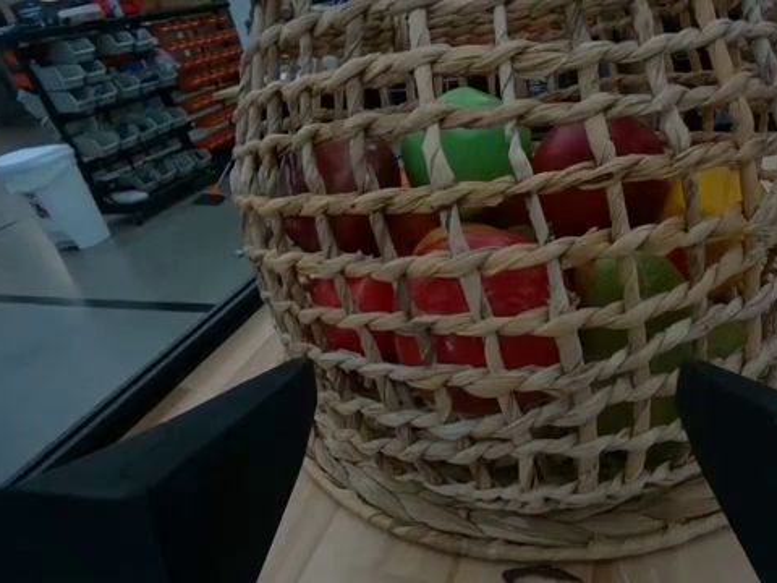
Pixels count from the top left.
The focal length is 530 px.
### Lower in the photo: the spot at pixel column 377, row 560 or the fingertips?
the spot at pixel column 377, row 560

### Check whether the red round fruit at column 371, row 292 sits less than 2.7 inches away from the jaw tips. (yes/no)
no

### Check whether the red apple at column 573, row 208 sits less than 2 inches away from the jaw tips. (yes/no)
no

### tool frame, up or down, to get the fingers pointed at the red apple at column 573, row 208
up

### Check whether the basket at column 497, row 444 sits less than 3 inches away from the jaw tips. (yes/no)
no

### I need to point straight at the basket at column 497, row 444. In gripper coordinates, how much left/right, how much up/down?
right 0.2 inches and down 2.7 inches

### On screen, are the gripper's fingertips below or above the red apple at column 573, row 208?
below

